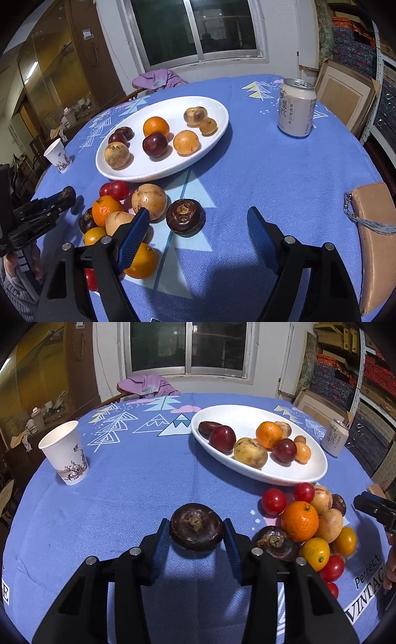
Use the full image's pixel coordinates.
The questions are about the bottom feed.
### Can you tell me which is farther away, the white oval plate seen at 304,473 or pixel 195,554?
The white oval plate seen at 304,473 is the farther one.

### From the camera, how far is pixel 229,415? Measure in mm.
308 millimeters, roughly.

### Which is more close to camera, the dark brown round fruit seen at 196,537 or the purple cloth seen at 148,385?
The dark brown round fruit is nearer the lens.

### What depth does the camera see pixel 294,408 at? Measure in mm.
471 millimeters or so.

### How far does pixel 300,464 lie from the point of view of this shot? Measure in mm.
219 millimeters or so.

